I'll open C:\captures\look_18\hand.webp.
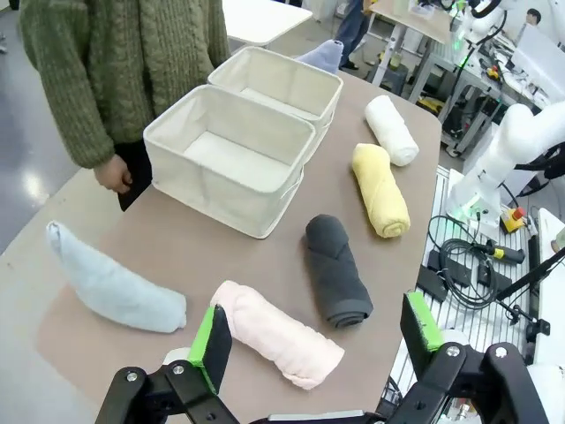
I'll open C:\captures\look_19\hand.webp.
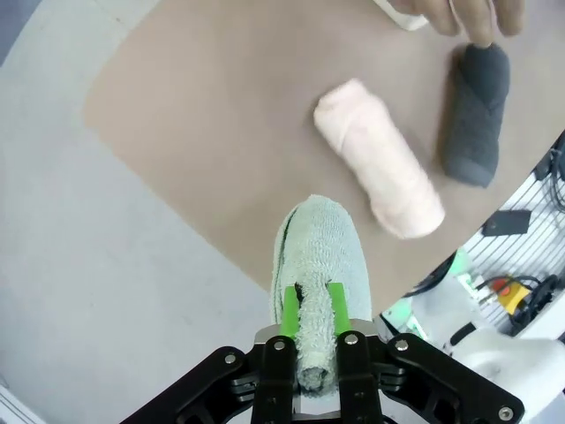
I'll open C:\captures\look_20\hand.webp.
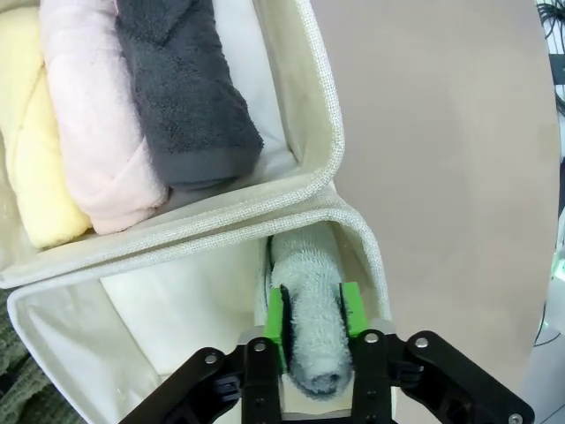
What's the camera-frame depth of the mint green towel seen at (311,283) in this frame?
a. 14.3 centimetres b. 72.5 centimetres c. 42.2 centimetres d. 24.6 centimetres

a.

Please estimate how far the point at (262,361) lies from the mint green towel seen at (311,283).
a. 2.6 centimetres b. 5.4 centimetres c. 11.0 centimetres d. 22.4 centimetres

b.

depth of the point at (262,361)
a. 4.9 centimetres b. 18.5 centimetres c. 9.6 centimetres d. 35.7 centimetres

c.

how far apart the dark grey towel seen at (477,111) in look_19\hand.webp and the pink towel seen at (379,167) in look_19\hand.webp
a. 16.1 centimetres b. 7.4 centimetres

a.

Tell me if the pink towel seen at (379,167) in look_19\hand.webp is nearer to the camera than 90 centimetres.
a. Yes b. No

a.

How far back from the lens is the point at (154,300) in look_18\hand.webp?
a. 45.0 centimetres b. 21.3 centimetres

a.

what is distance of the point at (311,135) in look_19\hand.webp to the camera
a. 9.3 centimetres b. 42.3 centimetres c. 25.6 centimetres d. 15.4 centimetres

b.

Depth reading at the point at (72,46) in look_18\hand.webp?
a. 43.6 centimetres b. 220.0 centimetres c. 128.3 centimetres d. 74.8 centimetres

a.

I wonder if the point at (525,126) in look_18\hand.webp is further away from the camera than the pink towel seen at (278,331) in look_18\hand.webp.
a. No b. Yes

b.

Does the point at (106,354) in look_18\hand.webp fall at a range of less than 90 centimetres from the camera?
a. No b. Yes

b.

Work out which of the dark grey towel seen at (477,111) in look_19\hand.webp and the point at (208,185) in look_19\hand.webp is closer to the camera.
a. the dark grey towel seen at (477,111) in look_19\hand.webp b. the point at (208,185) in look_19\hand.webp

a.

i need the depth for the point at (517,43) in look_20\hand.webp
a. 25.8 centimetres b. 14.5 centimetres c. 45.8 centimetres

a.

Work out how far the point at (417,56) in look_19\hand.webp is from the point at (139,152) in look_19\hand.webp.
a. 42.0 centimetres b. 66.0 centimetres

a.

